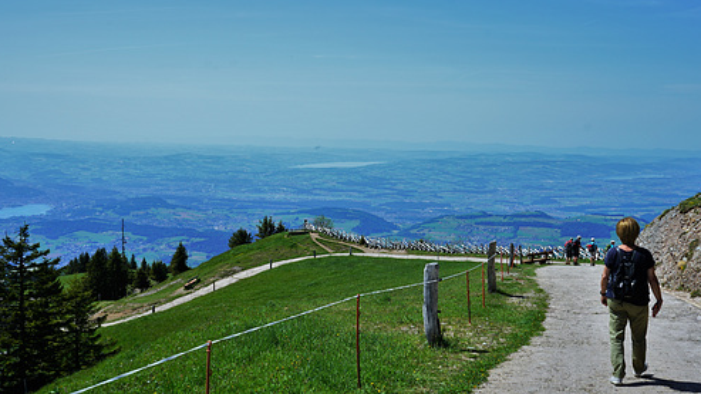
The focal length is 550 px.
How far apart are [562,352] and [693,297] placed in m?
10.9

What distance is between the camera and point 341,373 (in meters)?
10.1

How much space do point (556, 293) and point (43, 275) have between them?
41.4 m

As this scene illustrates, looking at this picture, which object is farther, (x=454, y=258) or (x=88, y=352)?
(x=454, y=258)

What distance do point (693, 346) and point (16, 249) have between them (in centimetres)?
4698

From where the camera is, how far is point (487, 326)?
48.3 feet

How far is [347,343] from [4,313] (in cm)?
4023

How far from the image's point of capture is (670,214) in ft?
90.8

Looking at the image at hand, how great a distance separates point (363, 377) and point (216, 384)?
271 centimetres

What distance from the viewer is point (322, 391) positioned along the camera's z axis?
909cm

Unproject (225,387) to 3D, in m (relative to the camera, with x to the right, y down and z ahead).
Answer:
(-2.22, 3.40, 9.78)

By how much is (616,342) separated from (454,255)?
50.3 metres

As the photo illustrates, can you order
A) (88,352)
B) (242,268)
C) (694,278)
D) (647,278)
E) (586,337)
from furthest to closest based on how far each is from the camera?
1. (242,268)
2. (88,352)
3. (694,278)
4. (586,337)
5. (647,278)

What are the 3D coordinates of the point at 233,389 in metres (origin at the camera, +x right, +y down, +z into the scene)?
(-2.05, 3.39, 9.65)

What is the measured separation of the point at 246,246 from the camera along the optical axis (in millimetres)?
79576

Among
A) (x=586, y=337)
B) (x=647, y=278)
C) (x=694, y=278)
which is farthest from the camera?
(x=694, y=278)

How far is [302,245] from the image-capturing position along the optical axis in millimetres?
69427

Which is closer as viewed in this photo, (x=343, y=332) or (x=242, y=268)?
(x=343, y=332)

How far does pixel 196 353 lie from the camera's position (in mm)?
13100

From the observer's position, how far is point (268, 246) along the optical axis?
2838 inches

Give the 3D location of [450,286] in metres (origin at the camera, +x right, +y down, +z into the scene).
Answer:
(4.85, 4.38, 26.45)

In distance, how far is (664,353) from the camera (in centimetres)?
1129

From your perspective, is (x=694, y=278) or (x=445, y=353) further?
(x=694, y=278)
